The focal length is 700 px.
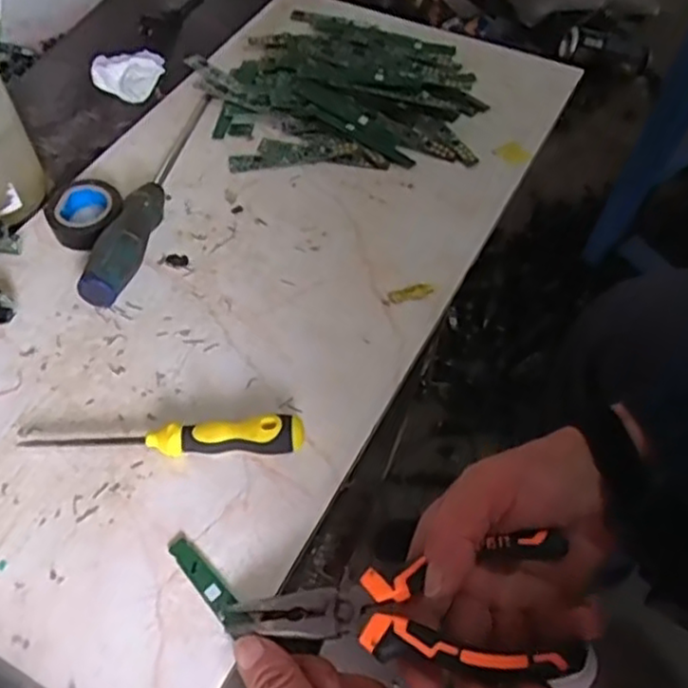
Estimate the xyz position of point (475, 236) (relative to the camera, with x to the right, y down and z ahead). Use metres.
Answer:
(0.093, -0.076, 0.497)

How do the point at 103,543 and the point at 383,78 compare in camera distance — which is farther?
the point at 383,78

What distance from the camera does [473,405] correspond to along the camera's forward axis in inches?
35.34

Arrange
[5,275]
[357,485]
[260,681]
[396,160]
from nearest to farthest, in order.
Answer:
[260,681], [357,485], [5,275], [396,160]

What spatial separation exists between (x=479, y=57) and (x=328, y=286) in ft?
0.926

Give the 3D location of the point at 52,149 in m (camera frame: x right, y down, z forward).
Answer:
(-0.235, -0.157, 0.567)

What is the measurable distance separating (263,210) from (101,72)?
8.29 inches

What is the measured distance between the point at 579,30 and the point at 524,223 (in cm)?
31.6

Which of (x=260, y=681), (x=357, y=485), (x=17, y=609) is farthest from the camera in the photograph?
(x=357, y=485)

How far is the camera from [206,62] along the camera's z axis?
2.021 feet

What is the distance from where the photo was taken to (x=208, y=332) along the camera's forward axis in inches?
17.52

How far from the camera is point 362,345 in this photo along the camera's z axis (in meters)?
0.442

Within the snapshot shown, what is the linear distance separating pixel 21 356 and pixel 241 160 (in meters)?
0.221

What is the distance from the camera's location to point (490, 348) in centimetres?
92.9

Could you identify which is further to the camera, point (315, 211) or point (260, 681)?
point (315, 211)

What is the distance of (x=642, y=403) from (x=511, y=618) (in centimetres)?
12.4

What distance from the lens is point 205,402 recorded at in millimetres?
414

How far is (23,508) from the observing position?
370 millimetres

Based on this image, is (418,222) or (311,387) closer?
(311,387)

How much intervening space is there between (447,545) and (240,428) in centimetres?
13.6

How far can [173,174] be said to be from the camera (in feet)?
1.752

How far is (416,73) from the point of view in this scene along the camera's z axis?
1.900ft

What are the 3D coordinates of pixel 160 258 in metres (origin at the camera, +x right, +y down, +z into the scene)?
(-0.127, -0.059, 0.483)
